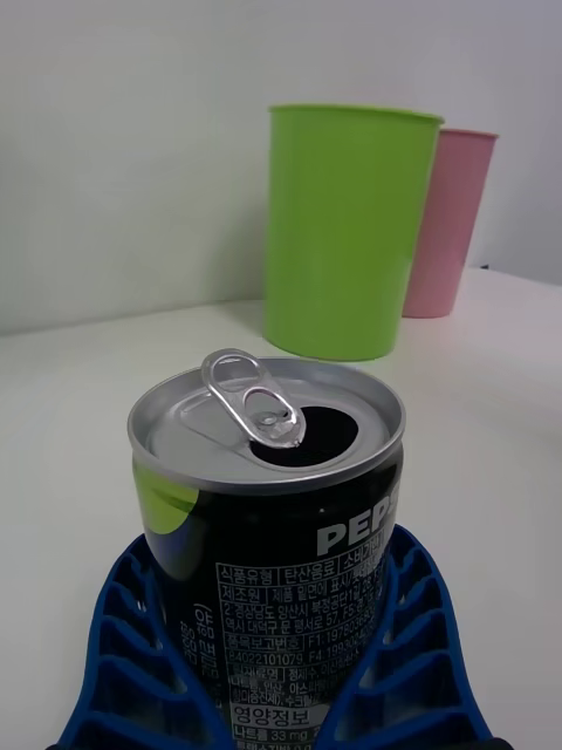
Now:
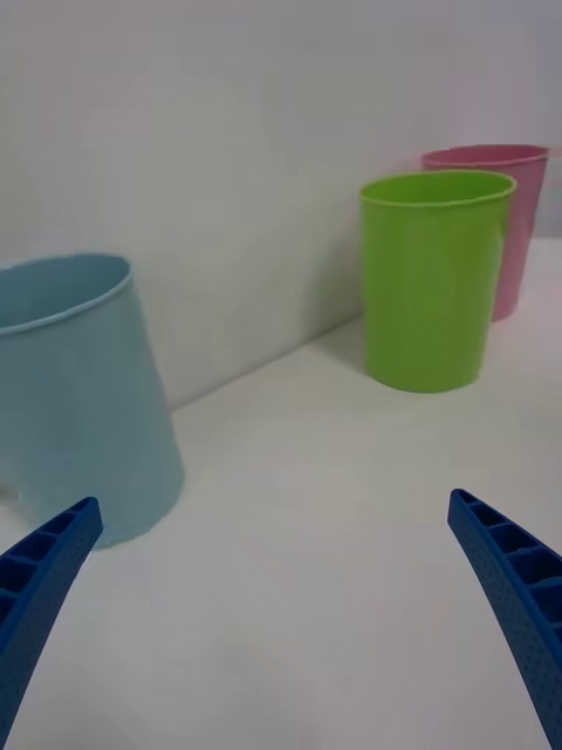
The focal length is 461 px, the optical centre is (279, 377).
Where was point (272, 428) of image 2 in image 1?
[124, 362]
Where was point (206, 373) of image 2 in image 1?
[74, 299]
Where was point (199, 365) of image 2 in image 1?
[65, 286]
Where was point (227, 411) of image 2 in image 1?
[83, 342]
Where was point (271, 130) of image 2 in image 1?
[191, 33]
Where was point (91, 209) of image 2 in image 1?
out of view
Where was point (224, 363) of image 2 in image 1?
[99, 295]
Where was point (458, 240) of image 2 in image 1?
[368, 161]
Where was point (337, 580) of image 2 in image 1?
[101, 515]
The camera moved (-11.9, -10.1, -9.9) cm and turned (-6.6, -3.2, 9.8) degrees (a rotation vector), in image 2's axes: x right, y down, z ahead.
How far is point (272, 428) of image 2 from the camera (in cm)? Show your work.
Match in image 1: (124, 362)
Lens distortion: small
With the camera's turn undone = (124, 362) rotated by (6.6, 3.2, -9.8) degrees = (146, 334)
Disparity in x = 146 − 272 = -126 px
Pixels from centre = 146 − 279 = -133 px
Depth = (focal length × move right − pixels from centre × move ahead) ÷ disparity = (461 × (-11.9) − (-133) × (-9.9)) ÷ (-126) = (-5485.9 − 1316.7) ÷ (-126) = -6802.6 ÷ (-126) = 54.0 cm
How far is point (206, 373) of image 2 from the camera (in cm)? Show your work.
Match in image 1: (74, 299)
Lens distortion: small
With the camera's turn undone = (74, 299) rotated by (6.6, 3.2, -9.8) degrees = (85, 280)
Disparity in x = 85 − 206 = -121 px
Pixels from centre = 85 − 279 = -194 px
Depth = (focal length × move right − pixels from centre × move ahead) ÷ disparity = (461 × (-11.9) − (-194) × (-9.9)) ÷ (-121) = (-5485.9 − 1920.6) ÷ (-121) = -7406.5 ÷ (-121) = 61.2 cm
